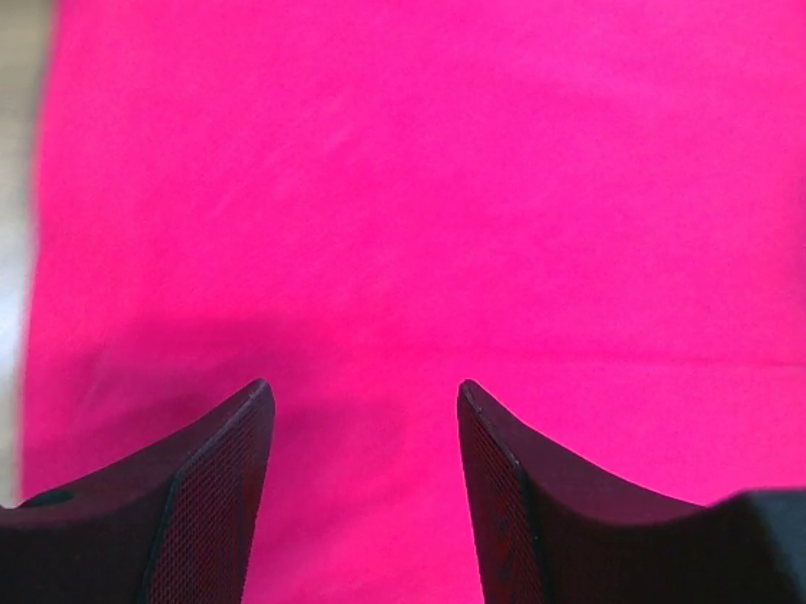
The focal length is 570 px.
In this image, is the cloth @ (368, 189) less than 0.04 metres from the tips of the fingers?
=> no
